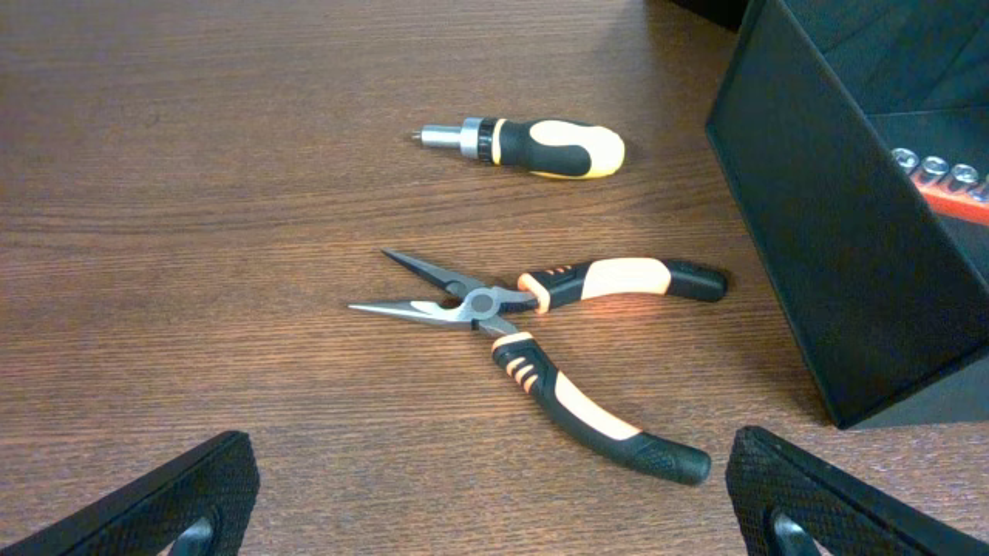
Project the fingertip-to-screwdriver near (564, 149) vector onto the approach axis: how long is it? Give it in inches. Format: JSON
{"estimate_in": 7.2}
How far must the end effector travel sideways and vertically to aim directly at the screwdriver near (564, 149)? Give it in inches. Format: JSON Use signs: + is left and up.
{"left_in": -1.4, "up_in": 0.8}
